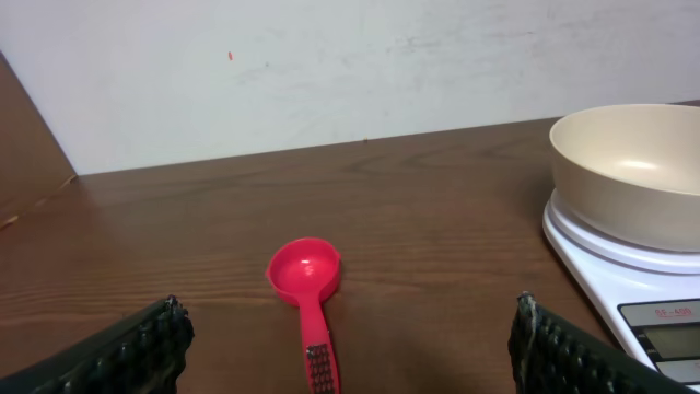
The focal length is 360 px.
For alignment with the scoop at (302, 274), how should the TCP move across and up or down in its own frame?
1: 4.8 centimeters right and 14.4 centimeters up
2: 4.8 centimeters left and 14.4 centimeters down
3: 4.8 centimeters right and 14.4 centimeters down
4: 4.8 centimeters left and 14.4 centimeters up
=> 2
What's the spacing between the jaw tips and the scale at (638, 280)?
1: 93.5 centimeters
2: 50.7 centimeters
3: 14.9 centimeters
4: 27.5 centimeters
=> 4
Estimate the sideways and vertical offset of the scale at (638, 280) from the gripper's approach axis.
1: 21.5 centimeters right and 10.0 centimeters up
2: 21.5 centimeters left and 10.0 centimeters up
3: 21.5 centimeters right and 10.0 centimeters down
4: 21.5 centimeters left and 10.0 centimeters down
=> 3
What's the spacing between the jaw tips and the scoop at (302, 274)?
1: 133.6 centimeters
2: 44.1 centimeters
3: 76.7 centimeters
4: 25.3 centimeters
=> 4
